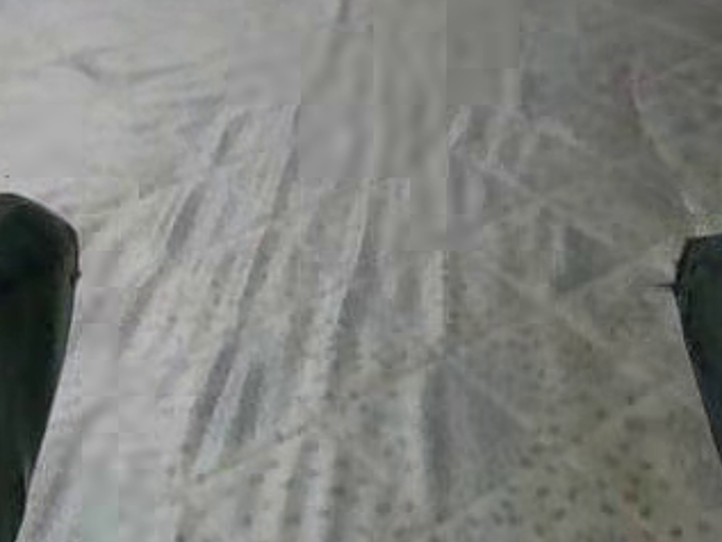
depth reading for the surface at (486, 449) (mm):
573
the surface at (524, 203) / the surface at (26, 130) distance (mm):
464
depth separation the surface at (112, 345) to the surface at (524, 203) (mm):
136
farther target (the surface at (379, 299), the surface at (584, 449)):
surface at (379, 299)
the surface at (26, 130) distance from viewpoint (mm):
850
